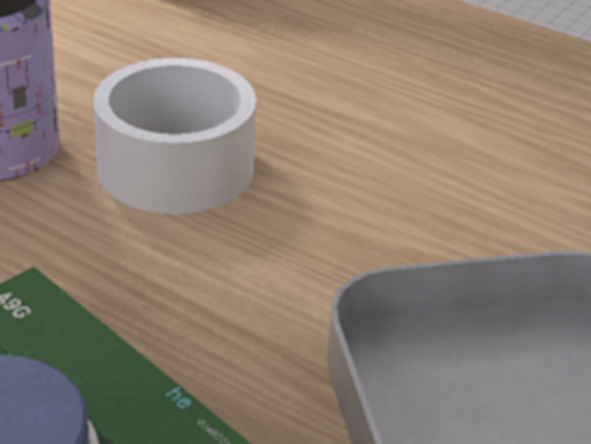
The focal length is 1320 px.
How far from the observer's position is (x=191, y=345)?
660mm

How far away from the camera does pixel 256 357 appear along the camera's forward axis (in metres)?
0.655

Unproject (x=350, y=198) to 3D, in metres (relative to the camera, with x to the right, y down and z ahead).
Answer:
(0.032, -0.014, 0.769)

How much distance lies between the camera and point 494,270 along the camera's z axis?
677mm

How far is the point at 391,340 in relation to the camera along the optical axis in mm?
666

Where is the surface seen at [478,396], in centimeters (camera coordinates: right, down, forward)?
(8.8, 8.4, 63.6)

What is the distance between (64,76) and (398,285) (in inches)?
12.22

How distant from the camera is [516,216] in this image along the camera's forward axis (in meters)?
0.762

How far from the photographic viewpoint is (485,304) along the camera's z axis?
690 millimetres

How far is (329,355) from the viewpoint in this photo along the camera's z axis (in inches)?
25.26

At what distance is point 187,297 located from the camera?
69.0 cm

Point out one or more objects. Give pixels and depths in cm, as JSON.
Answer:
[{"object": "box", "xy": [148, 436], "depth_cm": 55.2}]
